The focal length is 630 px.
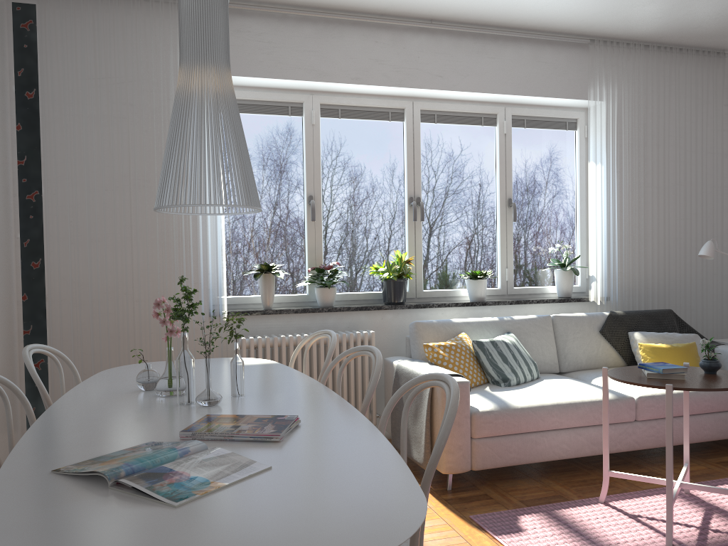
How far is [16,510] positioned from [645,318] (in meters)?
4.37

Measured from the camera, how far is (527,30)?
4.61 m

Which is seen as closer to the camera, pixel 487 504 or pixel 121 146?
pixel 487 504

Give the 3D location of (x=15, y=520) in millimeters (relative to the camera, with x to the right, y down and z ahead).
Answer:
(-618, 419, 1119)

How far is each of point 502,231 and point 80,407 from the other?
3566mm

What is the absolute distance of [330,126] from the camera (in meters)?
4.50

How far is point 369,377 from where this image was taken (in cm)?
422

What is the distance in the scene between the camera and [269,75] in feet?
13.5

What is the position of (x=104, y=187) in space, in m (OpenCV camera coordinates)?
(-1.55, -0.58, 3.76)

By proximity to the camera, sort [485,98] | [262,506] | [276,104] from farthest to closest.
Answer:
[485,98], [276,104], [262,506]

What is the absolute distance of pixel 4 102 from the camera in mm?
3558

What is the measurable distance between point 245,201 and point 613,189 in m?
3.89

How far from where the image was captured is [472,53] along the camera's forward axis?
454 cm

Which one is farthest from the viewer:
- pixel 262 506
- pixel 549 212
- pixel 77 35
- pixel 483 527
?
pixel 549 212

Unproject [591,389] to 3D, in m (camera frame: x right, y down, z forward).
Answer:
(1.34, 0.63, 3.72)

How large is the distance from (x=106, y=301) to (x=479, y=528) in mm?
2491

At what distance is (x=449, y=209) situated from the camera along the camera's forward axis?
4.79m

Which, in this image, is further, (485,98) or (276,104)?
(485,98)

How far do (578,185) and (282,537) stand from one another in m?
4.62

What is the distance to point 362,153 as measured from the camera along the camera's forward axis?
15.0ft

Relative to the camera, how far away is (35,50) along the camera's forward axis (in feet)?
12.2

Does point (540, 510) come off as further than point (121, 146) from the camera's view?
No

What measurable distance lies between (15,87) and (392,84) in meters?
2.34
